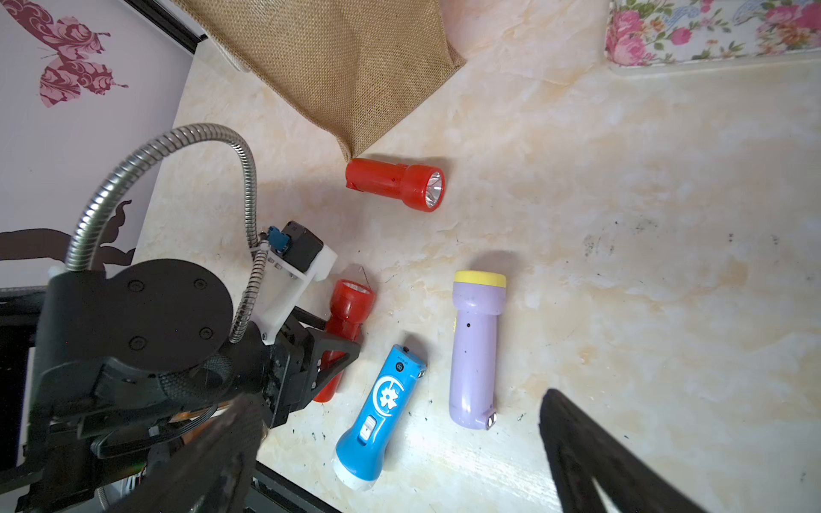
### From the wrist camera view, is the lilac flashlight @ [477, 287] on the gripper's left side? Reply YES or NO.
NO

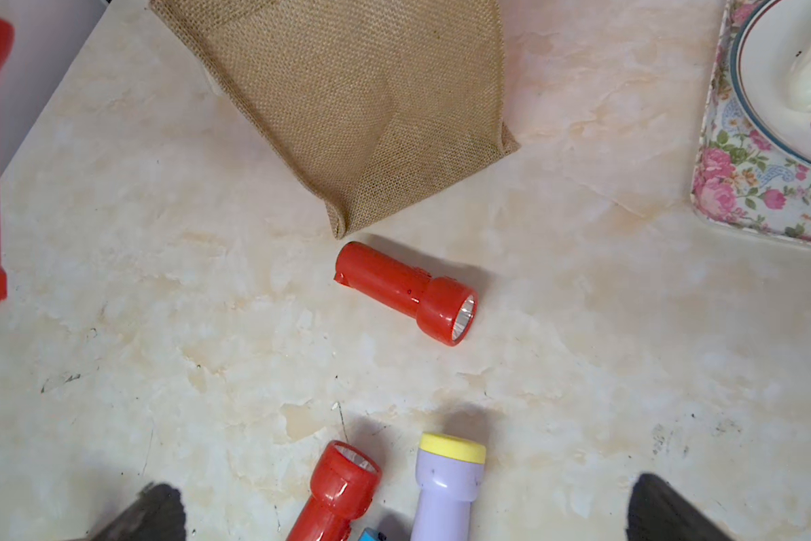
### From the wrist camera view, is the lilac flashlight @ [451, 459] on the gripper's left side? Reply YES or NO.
NO

